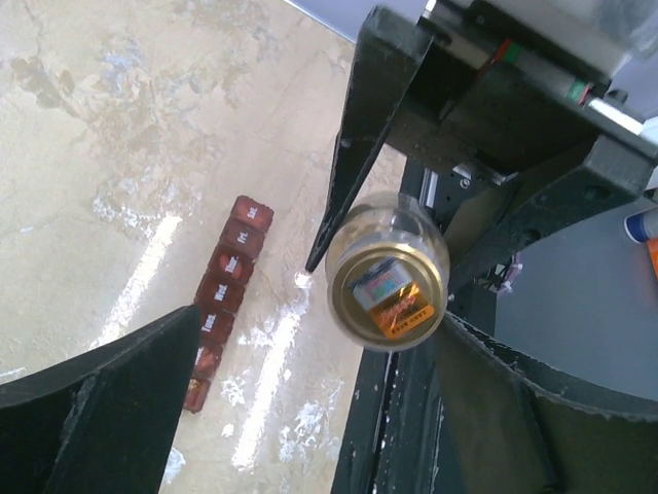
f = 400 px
**Question:** What distance separates pixel <459, 475> from the camera?
**Answer:** 408 millimetres

**Question:** Depth to pixel <545, 212>, please.
**Answer:** 145 millimetres

**Question:** Ranking pixel <486, 451> and pixel <534, 215> by distance from the camera, which comes out farther?
**Answer:** Pixel <534, 215>

**Question:** Along the viewing direction, how far away is pixel <35, 445>?
**Answer:** 65 millimetres

**Question:** Give the depth of pixel <378, 317> relative to the camera.
**Answer:** 131 millimetres

